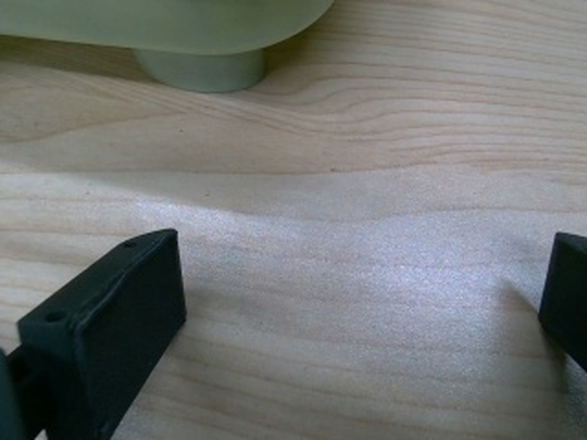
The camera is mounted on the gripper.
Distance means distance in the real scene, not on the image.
1. How far is pixel x=536, y=211 located from pixel x=367, y=336?
Close to 6.1 centimetres.
2. How far is the pale green plastic lattice basket near x=199, y=70 from where the picture was taken?
Close to 12.5 centimetres.
3. Given 20 centimetres, is pixel x=536, y=211 nearer the camera than that? (yes/no)
Yes
